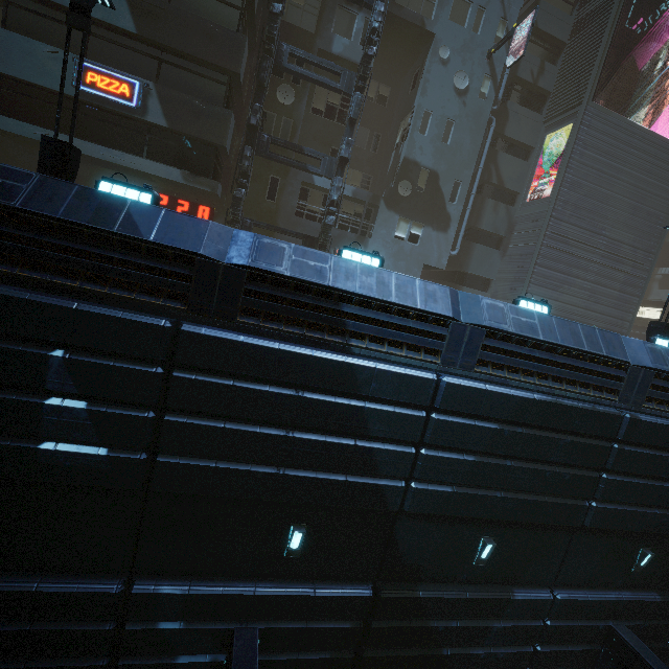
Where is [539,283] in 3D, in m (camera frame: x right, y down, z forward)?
(12.88, -3.18, 20.97)

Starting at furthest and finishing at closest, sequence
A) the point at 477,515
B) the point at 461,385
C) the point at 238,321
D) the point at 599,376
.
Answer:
the point at 599,376 > the point at 477,515 > the point at 461,385 > the point at 238,321

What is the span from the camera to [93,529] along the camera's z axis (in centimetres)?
714

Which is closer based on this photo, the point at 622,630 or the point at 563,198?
the point at 622,630

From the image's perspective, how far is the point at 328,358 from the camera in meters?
7.30

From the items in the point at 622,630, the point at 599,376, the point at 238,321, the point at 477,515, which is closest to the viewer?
the point at 238,321

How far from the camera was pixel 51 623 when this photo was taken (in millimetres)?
7176

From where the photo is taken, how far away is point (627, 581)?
11.1m

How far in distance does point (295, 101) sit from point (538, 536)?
21372 mm

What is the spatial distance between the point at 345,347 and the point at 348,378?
2.48 ft

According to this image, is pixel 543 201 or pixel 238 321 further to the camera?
pixel 543 201

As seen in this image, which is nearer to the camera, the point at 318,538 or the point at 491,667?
the point at 318,538

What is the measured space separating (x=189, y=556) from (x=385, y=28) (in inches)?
1017

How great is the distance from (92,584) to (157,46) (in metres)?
18.5

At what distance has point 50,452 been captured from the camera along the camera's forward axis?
21.3ft

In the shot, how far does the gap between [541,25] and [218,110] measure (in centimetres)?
2156

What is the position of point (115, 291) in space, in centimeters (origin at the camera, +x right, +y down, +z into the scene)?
(-433, -86, 661)

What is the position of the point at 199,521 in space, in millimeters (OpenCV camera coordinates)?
(-3075, 4238, 7598)

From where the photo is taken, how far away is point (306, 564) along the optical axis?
841 cm

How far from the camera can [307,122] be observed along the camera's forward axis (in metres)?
19.3

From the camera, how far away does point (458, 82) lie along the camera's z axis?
19062mm

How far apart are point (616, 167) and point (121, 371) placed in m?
27.9

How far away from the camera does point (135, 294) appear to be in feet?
22.0
